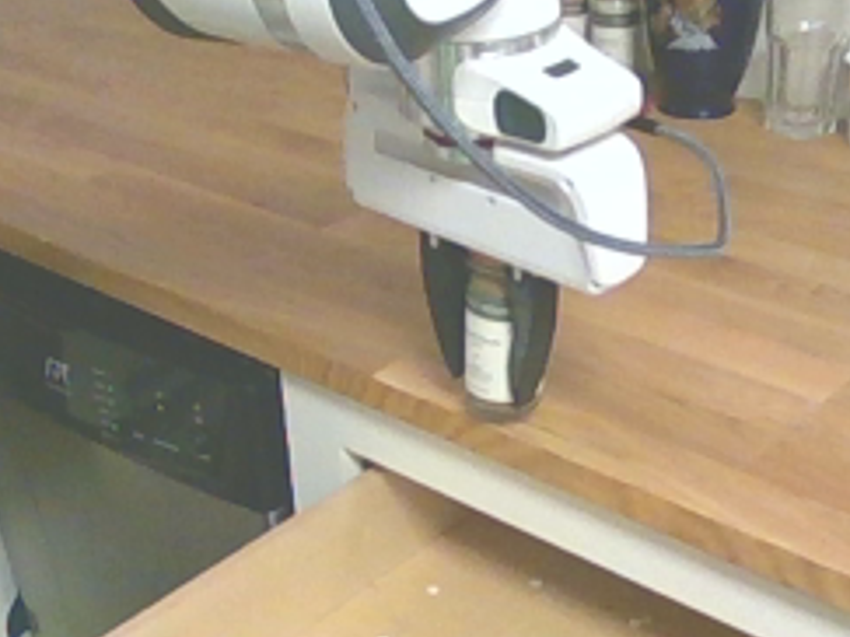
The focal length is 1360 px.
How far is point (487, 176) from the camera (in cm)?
71.3
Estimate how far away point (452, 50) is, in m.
0.658
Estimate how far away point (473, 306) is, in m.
0.805
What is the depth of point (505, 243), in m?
0.722
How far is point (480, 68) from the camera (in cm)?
66.1
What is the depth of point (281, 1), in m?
0.579
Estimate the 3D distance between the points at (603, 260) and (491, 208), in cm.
7.6
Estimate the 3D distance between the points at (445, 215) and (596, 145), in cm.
11.0
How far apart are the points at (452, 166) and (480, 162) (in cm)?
2.3
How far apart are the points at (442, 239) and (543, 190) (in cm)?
9.8
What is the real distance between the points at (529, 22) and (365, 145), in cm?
14.6
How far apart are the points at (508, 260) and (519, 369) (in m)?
0.071
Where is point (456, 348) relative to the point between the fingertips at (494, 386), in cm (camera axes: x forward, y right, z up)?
-0.6, -2.3, 2.3
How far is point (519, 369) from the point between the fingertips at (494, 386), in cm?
4.5
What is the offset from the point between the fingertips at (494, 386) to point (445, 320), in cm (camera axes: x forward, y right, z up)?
-1.3, -2.9, 3.8
